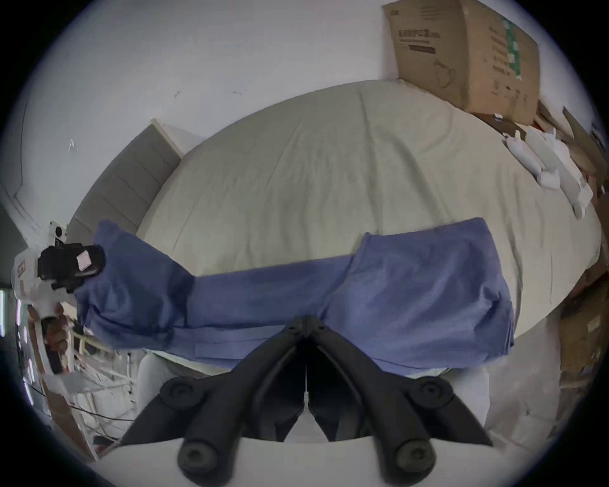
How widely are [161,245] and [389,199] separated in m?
0.59

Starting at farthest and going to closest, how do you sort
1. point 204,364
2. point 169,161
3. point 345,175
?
point 169,161 → point 345,175 → point 204,364

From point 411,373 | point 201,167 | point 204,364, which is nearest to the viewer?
point 411,373

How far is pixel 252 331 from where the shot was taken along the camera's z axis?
20.1 cm

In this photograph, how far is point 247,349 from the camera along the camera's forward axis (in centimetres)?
19.2

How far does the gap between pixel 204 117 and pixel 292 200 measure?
3.511 feet

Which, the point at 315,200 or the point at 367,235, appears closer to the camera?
the point at 367,235

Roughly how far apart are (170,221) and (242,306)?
18.24 inches

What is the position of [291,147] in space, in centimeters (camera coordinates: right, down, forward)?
(-3.3, -25.1, 42.7)

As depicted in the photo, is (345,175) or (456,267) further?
(345,175)

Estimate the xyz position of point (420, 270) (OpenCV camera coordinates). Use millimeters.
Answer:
(135, 31, 180)

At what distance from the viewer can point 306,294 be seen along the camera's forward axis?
21.4 cm

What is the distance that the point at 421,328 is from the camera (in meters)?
0.15

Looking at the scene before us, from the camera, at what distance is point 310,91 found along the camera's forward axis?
2.554 feet

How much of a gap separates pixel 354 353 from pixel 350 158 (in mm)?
352

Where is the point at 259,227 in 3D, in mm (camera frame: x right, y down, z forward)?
(-80, -30, 313)

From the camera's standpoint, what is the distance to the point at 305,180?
1.102 feet

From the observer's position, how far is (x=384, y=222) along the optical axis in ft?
0.77

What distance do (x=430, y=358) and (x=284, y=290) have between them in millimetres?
192

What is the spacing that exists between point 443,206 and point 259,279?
29.3cm

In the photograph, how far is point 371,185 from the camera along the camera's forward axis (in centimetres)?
27.6

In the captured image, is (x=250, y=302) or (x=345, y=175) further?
(x=345, y=175)

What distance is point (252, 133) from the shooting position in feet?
2.02
